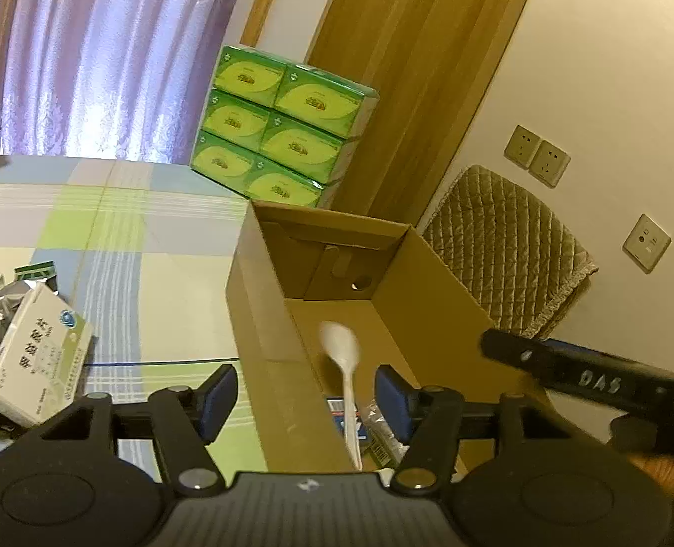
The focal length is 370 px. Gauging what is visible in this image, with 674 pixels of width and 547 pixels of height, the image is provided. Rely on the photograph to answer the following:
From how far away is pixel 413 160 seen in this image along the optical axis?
91.3cm

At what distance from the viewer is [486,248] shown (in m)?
0.815

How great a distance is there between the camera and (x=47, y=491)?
42mm

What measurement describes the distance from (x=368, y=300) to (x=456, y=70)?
0.640m

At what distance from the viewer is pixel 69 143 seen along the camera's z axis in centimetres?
115.0

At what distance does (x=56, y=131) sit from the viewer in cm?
107.9

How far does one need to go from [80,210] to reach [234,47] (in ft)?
1.193

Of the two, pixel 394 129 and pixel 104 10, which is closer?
pixel 394 129

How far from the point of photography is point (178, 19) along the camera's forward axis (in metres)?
1.052

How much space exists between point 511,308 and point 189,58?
1.363 m

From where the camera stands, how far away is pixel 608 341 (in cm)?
61.4

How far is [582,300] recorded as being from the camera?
2.214 ft

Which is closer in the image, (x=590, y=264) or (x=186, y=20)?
(x=590, y=264)

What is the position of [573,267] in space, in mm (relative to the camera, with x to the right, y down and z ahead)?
(473, -14, 634)

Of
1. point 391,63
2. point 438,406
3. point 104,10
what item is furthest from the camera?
point 104,10

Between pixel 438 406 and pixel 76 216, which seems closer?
pixel 438 406

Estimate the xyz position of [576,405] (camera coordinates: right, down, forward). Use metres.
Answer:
(0.525, 0.280, 0.649)

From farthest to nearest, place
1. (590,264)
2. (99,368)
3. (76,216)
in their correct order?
(590,264) → (76,216) → (99,368)

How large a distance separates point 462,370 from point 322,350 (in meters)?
0.159

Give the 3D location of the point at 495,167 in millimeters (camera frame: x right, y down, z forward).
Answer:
(404, -268, 859)

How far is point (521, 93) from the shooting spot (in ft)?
2.539

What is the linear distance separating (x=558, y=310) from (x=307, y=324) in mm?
530

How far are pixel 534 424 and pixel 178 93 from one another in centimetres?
154.1
